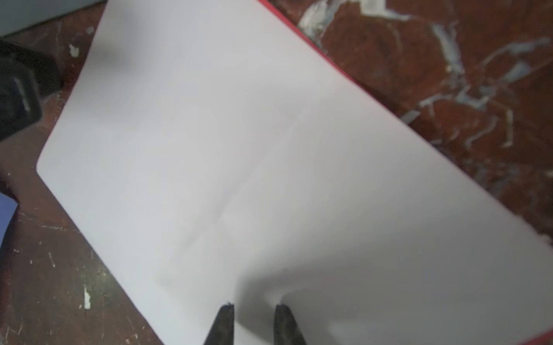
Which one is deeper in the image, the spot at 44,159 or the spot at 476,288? The farther one is the spot at 44,159.
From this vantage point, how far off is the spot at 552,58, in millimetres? It's 70 mm away.
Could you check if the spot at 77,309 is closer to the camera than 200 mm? Yes
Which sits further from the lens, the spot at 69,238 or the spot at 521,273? The spot at 69,238 is more distant.
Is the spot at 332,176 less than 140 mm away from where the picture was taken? Yes
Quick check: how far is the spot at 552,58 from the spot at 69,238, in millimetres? Looks like 189 mm.
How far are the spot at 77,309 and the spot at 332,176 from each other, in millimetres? About 145 mm.
